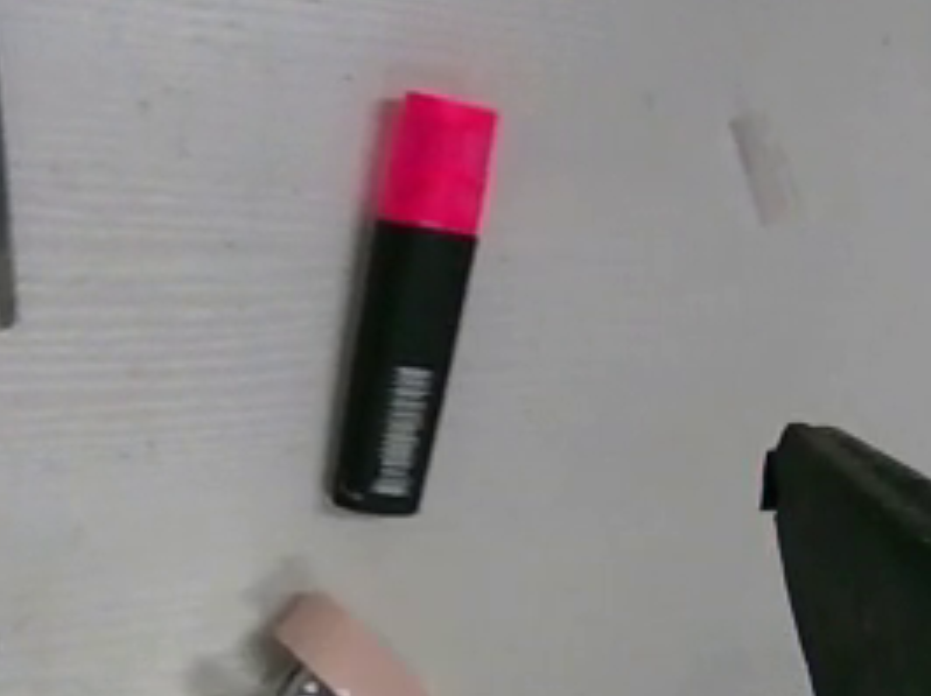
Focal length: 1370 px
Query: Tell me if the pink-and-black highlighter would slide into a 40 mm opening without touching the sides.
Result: yes
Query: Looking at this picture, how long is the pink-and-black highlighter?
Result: 102 mm or so.
